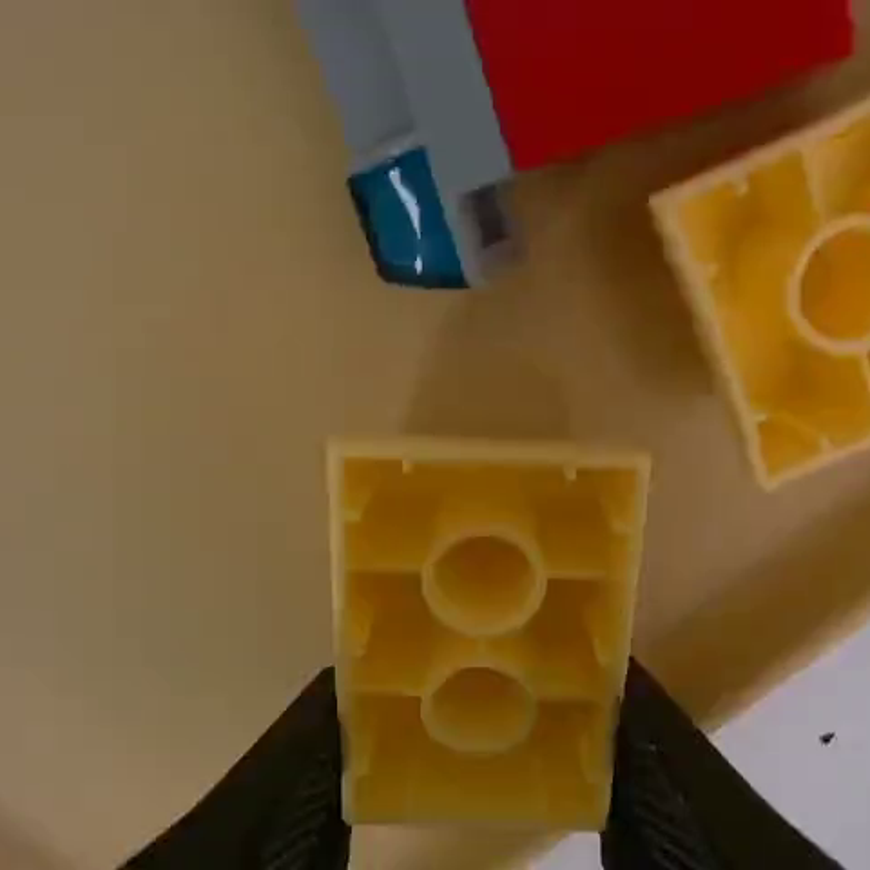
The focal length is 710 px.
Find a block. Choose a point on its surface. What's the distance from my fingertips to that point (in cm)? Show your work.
Where the fingertips would meet: pixel (479, 698), depth: about 9.5 cm
Block: pixel (486, 557), depth: about 8.0 cm
Ahead = object depth - fingertip depth = 8.0 - 9.5 = -1.5 cm
Right of the fingertips: about 0.1 cm
Down from the fingertips: about -2.1 cm
Straight-line distance = sqrt(ahead^2 + right^2 + down^2) = sqrt((-1.5)^2 + 0.1^2 + (-2.1)^2) = 2.6 cm
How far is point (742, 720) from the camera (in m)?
0.113
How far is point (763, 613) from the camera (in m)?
0.101
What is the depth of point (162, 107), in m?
0.083
